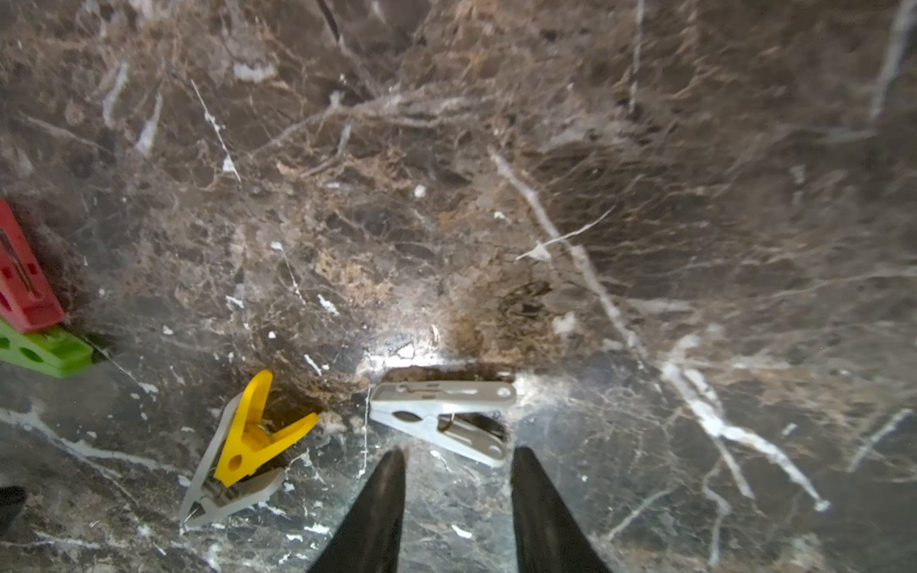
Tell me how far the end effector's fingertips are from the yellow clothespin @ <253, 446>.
10.0 cm
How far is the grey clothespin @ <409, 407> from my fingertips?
3.3 cm
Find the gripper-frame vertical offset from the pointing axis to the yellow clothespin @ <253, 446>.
down by 3.3 cm
